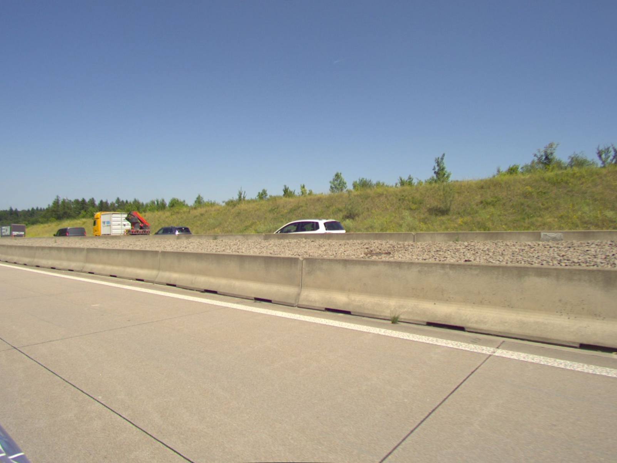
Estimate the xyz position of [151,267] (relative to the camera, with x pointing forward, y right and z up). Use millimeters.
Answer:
(12190, -5073, -1143)

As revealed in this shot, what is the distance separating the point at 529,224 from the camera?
2780 cm

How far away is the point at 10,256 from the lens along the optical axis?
73.2 feet

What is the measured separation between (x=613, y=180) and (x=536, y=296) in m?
29.5

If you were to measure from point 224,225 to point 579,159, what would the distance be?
5428 cm

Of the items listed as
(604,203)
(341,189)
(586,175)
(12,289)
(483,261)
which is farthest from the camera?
(341,189)

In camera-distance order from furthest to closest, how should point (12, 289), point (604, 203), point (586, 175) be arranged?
1. point (586, 175)
2. point (604, 203)
3. point (12, 289)

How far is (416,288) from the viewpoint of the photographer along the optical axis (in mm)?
6568

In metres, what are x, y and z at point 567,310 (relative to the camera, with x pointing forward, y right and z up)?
(5.38, 3.50, -1.03)

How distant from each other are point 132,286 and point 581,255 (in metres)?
11.1

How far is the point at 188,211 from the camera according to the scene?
64.7 meters

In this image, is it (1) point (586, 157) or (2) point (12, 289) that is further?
(1) point (586, 157)

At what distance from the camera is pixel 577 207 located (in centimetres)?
2719

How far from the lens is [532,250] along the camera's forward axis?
302 inches

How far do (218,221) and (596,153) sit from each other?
42.4 metres

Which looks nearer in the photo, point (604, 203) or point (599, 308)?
point (599, 308)

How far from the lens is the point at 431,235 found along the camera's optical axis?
10.6 m

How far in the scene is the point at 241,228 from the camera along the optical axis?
48.2 meters

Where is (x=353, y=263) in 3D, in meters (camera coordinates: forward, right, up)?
(7.35, 0.84, -0.60)

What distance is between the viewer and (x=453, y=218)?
31901 mm

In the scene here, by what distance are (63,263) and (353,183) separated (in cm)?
3596

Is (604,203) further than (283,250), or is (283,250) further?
(604,203)

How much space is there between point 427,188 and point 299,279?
106 ft
